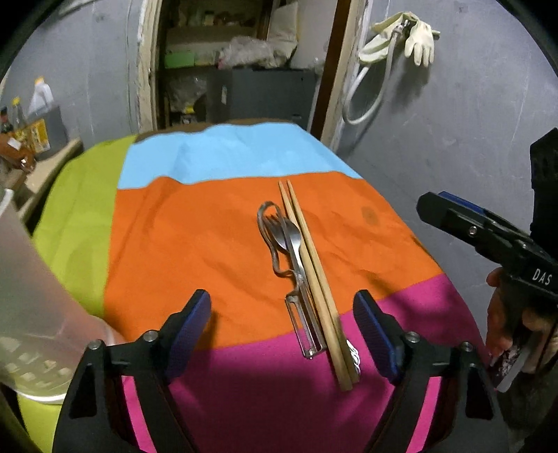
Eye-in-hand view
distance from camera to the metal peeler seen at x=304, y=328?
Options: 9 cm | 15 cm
15 cm
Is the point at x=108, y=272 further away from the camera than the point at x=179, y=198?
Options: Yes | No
No
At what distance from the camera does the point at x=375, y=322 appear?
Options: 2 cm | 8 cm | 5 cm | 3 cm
8 cm
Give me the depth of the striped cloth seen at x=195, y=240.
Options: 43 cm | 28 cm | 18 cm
18 cm
